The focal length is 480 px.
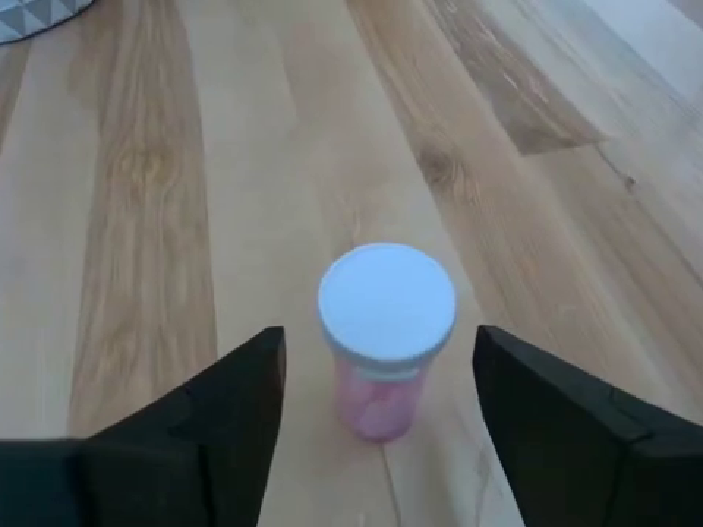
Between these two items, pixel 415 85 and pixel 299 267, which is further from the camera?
pixel 415 85

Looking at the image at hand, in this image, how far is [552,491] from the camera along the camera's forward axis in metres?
0.07

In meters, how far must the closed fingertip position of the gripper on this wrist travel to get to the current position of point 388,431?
0.03

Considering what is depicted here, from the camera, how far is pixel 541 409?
7.7cm

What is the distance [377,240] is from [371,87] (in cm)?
9.4

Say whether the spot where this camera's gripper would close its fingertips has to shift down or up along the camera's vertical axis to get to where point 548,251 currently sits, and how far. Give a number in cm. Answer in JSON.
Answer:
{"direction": "up", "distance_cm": 2.3}

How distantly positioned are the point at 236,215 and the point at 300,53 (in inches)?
4.45

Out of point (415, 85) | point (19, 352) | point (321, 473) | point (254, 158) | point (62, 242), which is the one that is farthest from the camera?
point (415, 85)

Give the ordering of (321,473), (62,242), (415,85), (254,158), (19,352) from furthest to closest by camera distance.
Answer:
(415,85)
(254,158)
(62,242)
(19,352)
(321,473)

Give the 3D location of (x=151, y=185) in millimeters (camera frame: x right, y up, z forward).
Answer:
(-83, 33, 194)

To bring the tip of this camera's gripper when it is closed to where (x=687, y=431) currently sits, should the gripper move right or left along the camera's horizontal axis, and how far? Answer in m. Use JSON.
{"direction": "right", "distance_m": 0.036}

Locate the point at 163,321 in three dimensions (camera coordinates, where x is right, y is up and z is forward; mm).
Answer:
(-64, -20, 157)

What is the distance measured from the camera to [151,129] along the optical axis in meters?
0.21

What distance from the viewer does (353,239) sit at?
17.6cm

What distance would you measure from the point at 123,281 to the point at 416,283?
119 millimetres

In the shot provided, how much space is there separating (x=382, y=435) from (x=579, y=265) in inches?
3.65

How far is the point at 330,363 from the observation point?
148 millimetres

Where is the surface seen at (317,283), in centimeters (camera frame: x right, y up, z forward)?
(-1.2, -0.7, 16.5)

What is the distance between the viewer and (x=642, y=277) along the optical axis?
165 millimetres

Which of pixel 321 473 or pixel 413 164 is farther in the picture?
pixel 413 164

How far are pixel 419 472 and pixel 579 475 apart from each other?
7.0cm

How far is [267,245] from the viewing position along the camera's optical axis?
0.17 m

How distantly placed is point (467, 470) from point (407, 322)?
0.214ft

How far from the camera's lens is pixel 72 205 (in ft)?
0.62

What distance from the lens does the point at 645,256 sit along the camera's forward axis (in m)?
0.17

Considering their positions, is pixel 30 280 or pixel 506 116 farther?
pixel 506 116

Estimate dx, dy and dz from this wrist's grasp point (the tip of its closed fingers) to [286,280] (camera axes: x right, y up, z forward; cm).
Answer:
(-3.0, 1.3, 5.7)
